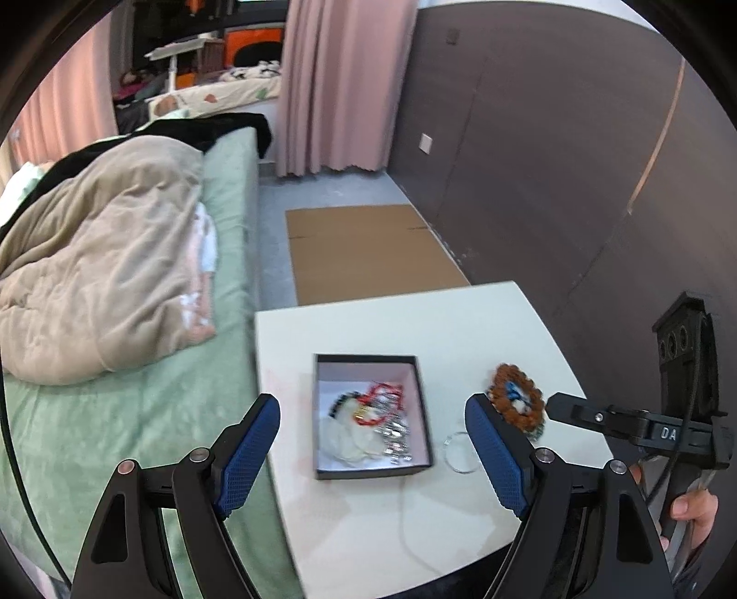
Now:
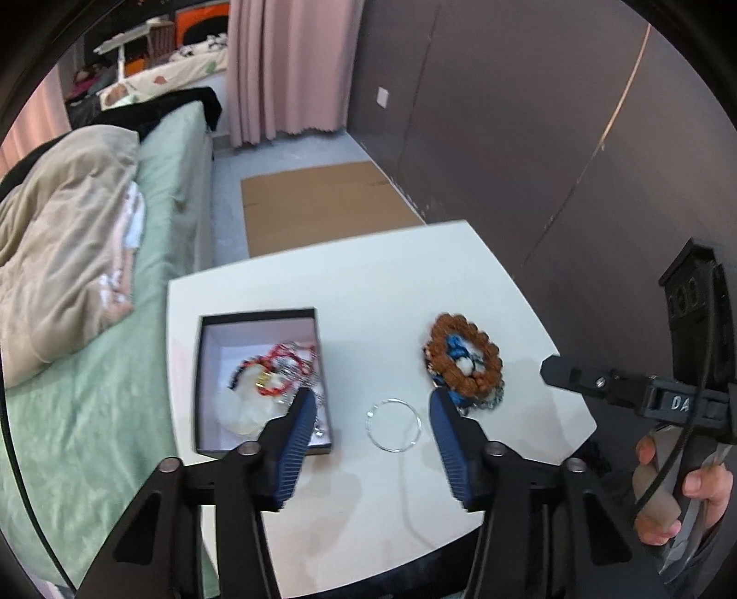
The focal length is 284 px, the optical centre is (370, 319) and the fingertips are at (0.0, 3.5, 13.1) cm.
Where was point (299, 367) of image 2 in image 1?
[390, 402]
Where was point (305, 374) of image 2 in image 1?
[395, 409]
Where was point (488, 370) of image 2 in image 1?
[534, 410]
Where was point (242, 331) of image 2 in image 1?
[349, 370]
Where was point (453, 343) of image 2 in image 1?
[509, 388]
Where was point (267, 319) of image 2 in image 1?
[374, 361]
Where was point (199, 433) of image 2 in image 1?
[315, 457]
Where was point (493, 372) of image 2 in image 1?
[537, 411]
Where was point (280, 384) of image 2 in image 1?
[376, 416]
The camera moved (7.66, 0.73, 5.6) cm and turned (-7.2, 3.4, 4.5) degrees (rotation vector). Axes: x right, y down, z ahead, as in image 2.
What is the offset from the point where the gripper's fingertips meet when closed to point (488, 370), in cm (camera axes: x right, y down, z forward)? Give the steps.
Match in image 1: (534, 410)
Lens distortion: too large to triangulate
Depth by eye ≈ 27.2 cm
Right of the camera ≈ 12.2 cm
Down from the camera ≈ 5.2 cm
From the fingertips = (right, down, depth) − fingertips = (12.2, 5.2, 27.2) − (0.0, 3.5, 13.1) = (12.2, 1.7, 14.1) cm
If I closed now, would that point be between the fingertips? no
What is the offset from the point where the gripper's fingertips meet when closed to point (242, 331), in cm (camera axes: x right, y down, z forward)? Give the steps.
Match in image 1: (349, 370)
Lens distortion: too large to triangulate
Depth by eye ≈ 23.9 cm
Right of the camera ≈ -11.6 cm
Down from the camera ≈ 1.1 cm
From the fingertips = (right, down, depth) − fingertips = (-11.6, 1.1, 23.9) − (0.0, 3.5, 13.1) = (-11.6, -2.4, 10.8) cm
If I closed now, would that point be between the fingertips? no
